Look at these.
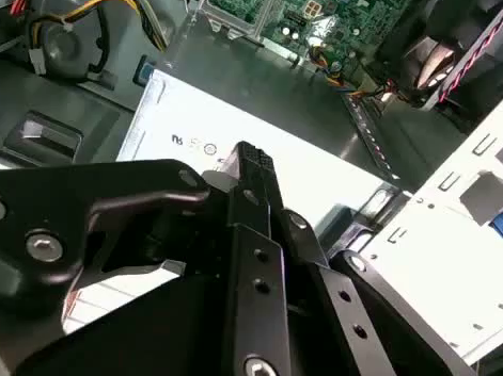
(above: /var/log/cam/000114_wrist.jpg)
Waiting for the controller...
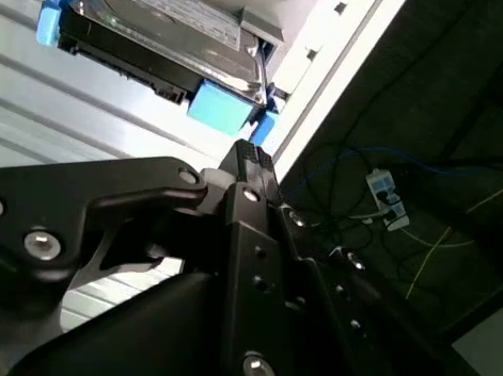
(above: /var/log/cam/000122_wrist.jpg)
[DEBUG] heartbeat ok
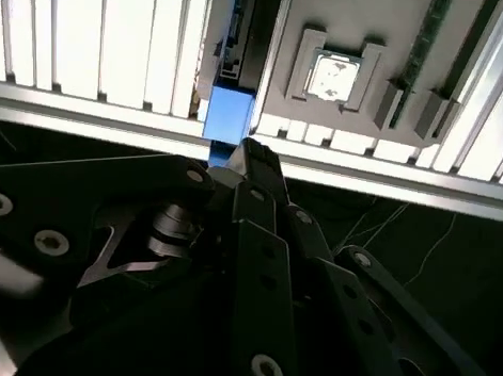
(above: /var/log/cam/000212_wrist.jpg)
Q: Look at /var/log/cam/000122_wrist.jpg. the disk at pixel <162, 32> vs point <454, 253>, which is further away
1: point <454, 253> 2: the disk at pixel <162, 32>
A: 1: point <454, 253>
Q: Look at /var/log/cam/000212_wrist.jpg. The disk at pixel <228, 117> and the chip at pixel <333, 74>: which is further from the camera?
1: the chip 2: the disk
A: 1: the chip
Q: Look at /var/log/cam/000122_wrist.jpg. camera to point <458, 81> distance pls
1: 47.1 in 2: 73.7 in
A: 1: 47.1 in
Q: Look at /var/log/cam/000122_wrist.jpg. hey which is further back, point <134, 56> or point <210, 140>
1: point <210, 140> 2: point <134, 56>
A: 1: point <210, 140>
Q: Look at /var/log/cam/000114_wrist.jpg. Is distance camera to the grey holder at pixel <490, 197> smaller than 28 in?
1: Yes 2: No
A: 1: Yes
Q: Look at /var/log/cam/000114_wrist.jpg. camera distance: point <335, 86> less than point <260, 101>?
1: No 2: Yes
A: 1: No
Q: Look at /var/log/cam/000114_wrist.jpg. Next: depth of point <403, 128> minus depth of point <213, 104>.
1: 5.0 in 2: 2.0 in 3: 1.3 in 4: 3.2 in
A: 4: 3.2 in
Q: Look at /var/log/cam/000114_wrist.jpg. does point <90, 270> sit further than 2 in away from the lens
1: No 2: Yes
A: 2: Yes
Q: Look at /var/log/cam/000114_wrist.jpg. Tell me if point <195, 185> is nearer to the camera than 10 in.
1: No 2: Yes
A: 2: Yes
